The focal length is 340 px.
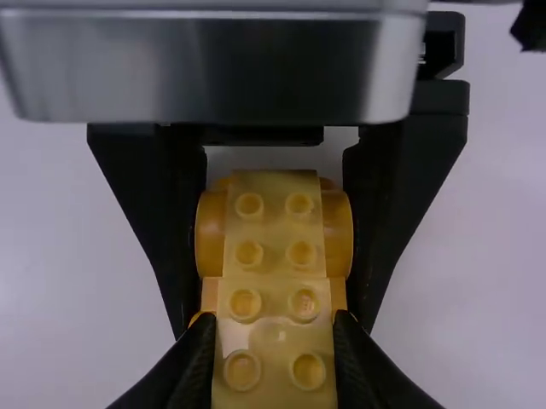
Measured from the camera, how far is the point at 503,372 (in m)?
0.124

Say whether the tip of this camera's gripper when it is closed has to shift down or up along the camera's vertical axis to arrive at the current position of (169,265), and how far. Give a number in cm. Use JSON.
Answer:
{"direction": "up", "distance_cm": 1.7}

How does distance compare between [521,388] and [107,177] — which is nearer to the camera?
[107,177]

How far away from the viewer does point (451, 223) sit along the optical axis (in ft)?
0.495

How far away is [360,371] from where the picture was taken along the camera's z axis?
0.064m

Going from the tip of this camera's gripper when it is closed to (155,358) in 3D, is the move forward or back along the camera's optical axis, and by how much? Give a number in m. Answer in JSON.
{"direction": "forward", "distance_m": 0.031}

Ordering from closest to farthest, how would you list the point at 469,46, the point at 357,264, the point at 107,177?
the point at 107,177 < the point at 357,264 < the point at 469,46

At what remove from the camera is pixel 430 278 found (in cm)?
14.0

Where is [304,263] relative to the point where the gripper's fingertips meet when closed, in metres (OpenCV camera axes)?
(0.008, -0.018, 0.005)

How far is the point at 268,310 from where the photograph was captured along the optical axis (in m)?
0.091

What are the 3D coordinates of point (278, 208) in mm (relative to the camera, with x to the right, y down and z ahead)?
(1, 0, 108)

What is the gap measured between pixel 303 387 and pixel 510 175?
148mm

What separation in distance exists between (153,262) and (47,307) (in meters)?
0.069

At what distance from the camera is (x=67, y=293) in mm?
137

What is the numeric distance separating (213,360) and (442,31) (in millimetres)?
106

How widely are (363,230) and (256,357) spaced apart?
0.051 metres

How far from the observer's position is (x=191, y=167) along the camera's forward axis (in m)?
0.113

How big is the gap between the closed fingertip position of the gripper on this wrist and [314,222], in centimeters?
3.4

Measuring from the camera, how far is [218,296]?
93 millimetres

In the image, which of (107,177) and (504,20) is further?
(504,20)

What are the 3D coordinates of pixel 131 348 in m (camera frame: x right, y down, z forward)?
(-0.055, 0.054, 0.128)

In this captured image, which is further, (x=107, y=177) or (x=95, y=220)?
(x=95, y=220)

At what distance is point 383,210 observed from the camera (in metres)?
0.097

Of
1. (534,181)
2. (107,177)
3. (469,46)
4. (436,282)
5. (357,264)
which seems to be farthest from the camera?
(469,46)

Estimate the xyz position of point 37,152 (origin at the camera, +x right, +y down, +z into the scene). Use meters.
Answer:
(-0.121, -0.029, 0.169)

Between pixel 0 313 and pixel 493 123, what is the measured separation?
0.247 meters

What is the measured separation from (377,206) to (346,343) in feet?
0.137
